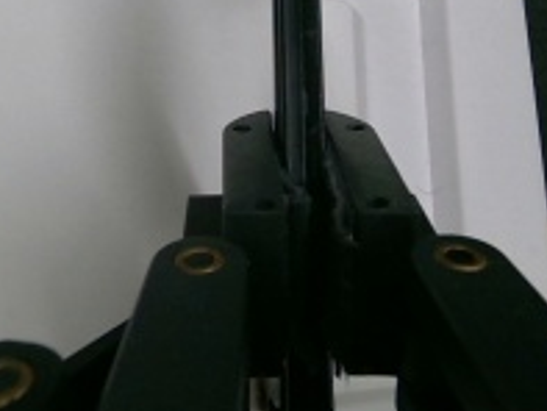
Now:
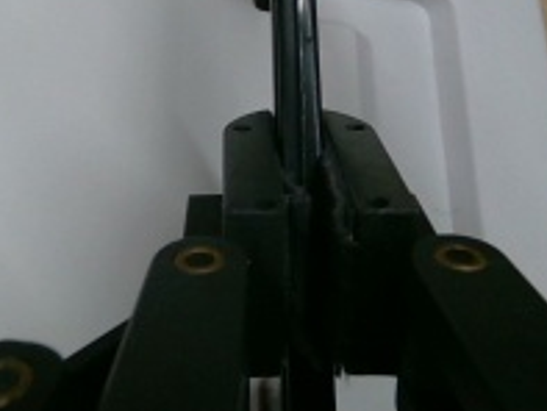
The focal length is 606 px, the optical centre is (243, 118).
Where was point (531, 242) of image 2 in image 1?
hidden
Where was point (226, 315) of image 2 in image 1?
on the gripper
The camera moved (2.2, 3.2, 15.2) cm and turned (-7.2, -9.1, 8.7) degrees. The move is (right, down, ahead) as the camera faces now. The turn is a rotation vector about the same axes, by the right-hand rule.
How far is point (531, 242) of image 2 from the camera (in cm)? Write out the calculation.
Same point in image 1: hidden, so can't triangulate
Depth: about 18.5 cm
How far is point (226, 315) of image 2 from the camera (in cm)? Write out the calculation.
Same point in image 1: it moves with the camera, so can't triangulate
Depth: about 6.2 cm
